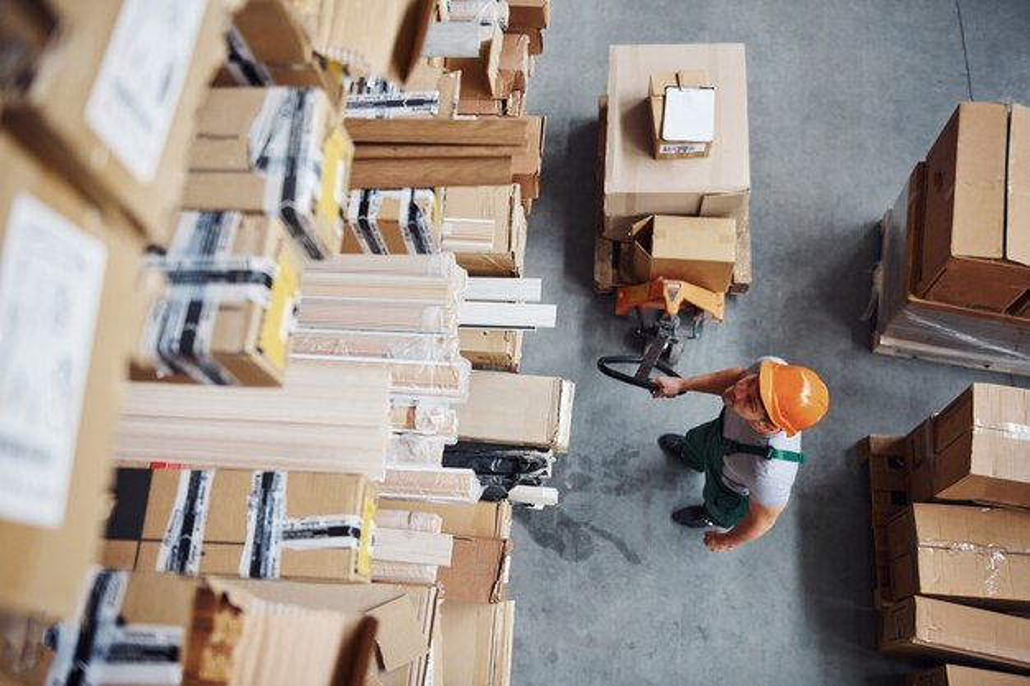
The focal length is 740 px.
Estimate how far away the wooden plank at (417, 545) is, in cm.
290.8
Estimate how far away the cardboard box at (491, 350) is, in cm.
375.8
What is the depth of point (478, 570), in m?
3.219
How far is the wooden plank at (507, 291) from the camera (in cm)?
367.6
